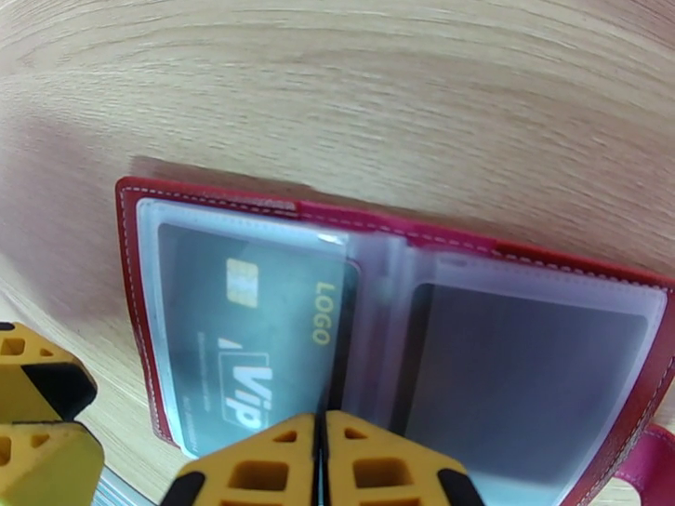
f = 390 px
### Please indicate whether the gripper jaws are to the right or left of the black credit card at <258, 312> in the image. Format: JSON
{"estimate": "right"}

### The black credit card is the target. Which way does the card holder at <495, 352> have to move in the image to reach it, right or left? Format: JSON
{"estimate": "left"}

